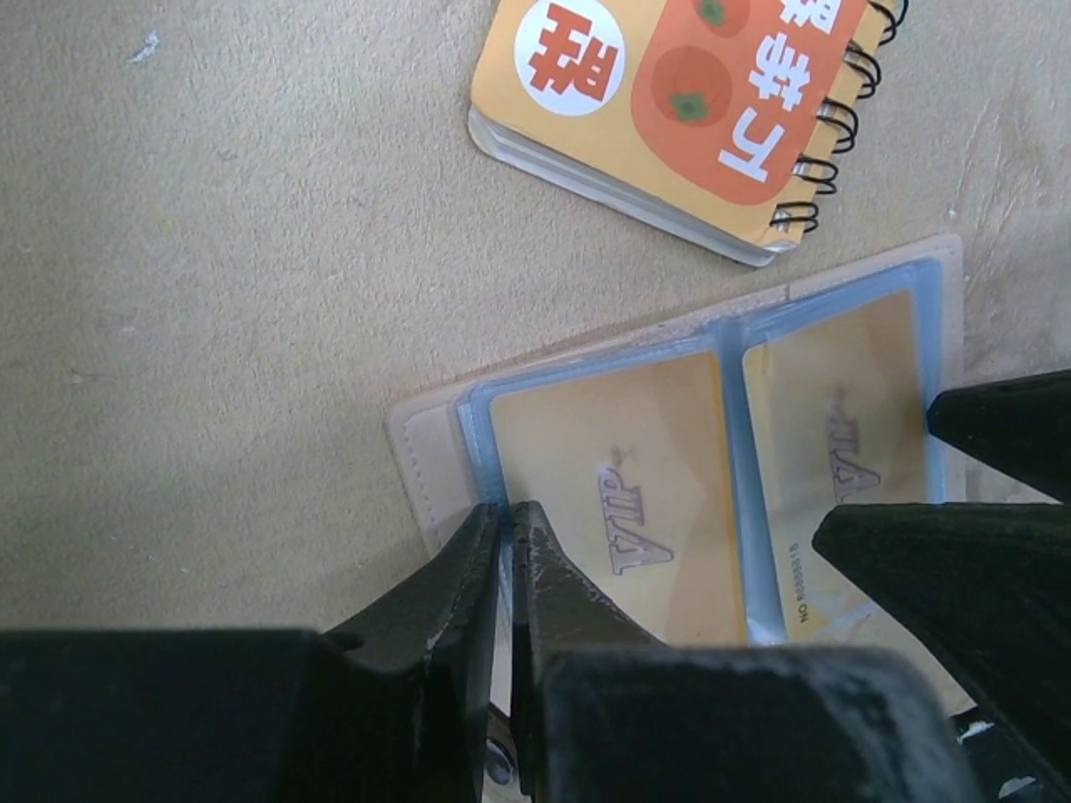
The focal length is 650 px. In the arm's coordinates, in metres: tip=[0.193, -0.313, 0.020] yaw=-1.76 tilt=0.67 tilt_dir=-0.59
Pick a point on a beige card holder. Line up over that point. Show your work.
Beige card holder: at (427, 460)
Going straight down, the gripper lands at: (502, 508)
Gap right in the image ≈ -0.017 m
Gap up in the image ≈ 0.013 m
Image right, in the arm's axes = (cos(yaw), sin(yaw)) = (cos(-1.76), sin(-1.76)) = (-0.188, -0.982)
Image up, in the arm's axes = (-sin(yaw), cos(yaw)) = (0.982, -0.188)
Move = gap right × image right + gap up × image up = -0.017 × (-0.188, -0.982) + 0.013 × (0.982, -0.188) = (0.016, 0.014) m
Target = tip + move = (0.193, -0.313) + (0.016, 0.014) = (0.209, -0.299) m
Distance to move = √(0.016² + 0.014²) = 0.021 m
Lined up before moving (within 0.02 m)? 0.021 ≥ 0.02, so no
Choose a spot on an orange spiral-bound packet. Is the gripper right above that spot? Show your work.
Orange spiral-bound packet: at (670, 101)
Going straight down, the gripper lands at: (502, 508)
Gap right in the image ≈ 0.034 m
Gap up in the image ≈ 0.089 m
Image right, in the arm's axes = (cos(yaw), sin(yaw)) = (cos(-1.76), sin(-1.76)) = (-0.188, -0.982)
Image up, in the arm's axes = (-sin(yaw), cos(yaw)) = (0.982, -0.188)
Move = gap right × image right + gap up × image up = 0.034 × (-0.188, -0.982) + 0.089 × (0.982, -0.188) = (0.081, -0.050) m
Target = tip + move = (0.193, -0.313) + (0.081, -0.050) = (0.274, -0.363) m
Distance to move = √(0.081² + (-0.050)²) = 0.095 m
Lined up (within 0.02 m)? 0.095 ≥ 0.02, so no
